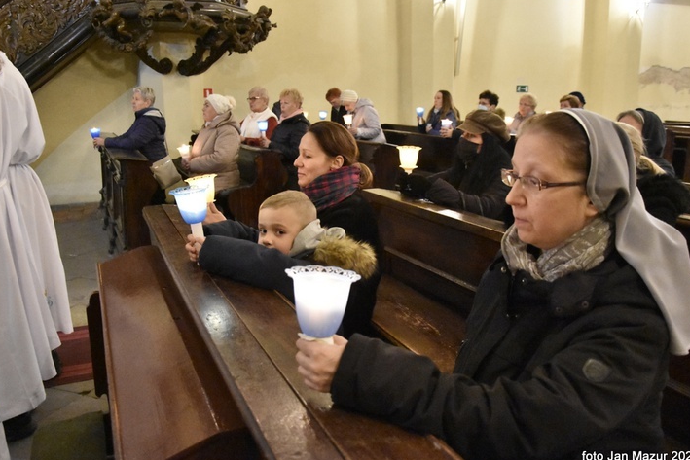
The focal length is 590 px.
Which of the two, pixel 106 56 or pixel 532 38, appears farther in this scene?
pixel 532 38

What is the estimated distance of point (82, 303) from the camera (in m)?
4.40

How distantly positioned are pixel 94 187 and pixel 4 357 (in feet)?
21.0

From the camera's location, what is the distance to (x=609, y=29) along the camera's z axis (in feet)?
39.0

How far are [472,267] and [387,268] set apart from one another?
728 millimetres

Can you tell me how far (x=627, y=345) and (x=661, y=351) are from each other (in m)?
0.08

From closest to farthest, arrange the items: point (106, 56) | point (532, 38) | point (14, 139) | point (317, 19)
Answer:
point (14, 139)
point (106, 56)
point (317, 19)
point (532, 38)

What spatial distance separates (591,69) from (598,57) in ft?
0.88

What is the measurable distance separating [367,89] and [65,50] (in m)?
4.92

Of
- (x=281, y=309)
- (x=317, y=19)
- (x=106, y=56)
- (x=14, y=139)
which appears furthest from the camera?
(x=317, y=19)

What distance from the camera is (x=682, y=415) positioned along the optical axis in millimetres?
1858

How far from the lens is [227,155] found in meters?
5.64

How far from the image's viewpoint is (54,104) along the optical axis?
8.11m

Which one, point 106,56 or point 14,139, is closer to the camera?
point 14,139

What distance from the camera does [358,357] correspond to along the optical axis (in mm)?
1097

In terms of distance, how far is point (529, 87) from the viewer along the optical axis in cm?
1198

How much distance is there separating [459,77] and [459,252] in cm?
931

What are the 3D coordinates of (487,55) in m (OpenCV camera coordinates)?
(2.75, -3.37, 11.47)

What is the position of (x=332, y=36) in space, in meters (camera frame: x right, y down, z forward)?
(-0.21, -3.22, 9.90)

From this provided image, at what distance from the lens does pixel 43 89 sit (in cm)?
799

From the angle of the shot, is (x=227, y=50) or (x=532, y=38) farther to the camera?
(x=532, y=38)

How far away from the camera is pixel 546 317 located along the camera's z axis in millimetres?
1205

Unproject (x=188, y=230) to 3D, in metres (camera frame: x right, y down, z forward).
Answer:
(-0.71, 0.00, 2.69)
